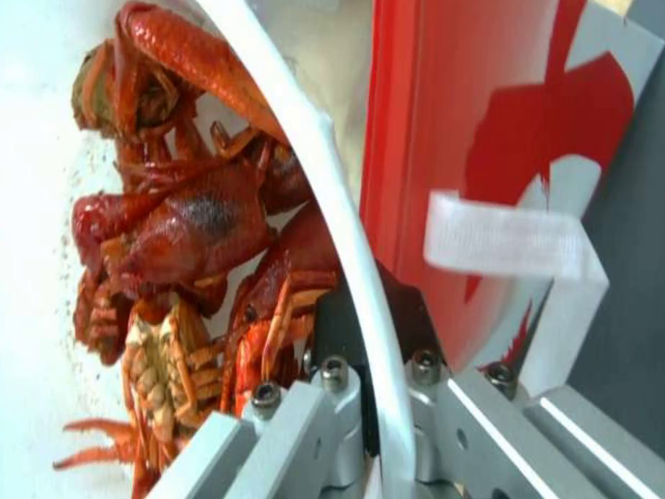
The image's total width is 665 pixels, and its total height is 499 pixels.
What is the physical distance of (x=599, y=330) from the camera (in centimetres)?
33.0

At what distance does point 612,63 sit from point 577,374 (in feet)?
0.715

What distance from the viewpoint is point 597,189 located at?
328 mm

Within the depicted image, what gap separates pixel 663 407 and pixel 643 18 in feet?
0.810

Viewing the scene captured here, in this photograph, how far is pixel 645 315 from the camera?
303 millimetres

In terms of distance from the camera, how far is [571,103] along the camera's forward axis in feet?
0.796

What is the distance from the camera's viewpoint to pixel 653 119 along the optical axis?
295mm

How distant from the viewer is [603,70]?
25.1 centimetres

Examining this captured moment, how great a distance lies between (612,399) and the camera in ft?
1.060

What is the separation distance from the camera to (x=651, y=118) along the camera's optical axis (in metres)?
0.296

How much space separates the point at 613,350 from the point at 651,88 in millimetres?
174

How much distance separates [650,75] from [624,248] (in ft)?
0.358

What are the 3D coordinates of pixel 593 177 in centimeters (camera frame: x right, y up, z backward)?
(21.9, 4.5, -29.3)

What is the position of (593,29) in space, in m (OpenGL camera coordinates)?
(0.172, 0.109, -0.231)
